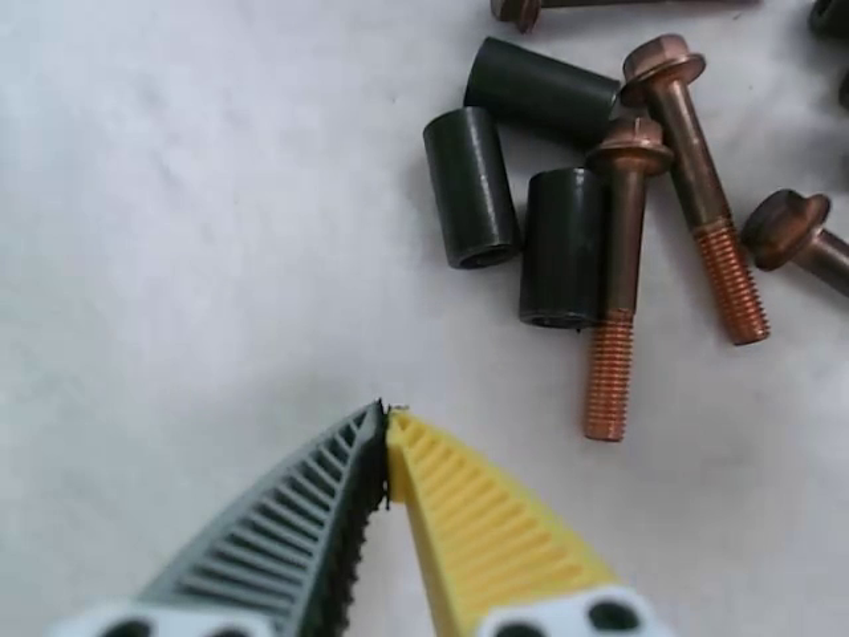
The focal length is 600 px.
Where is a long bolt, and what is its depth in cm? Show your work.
Position in the image: (661, 67)
Edges: (653, 40), (718, 307)
Size in pixels = sqrt((718 - 653)^2 + (307 - 40)^2) = 275 px
Actual size ≈ 7.0 cm
Distance from the camera = focal length * actual size / size in pixels = 600 * 7.0 / 275 = 15.3 cm
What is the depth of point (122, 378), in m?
0.164
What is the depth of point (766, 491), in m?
0.146
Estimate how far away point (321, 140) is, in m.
0.171
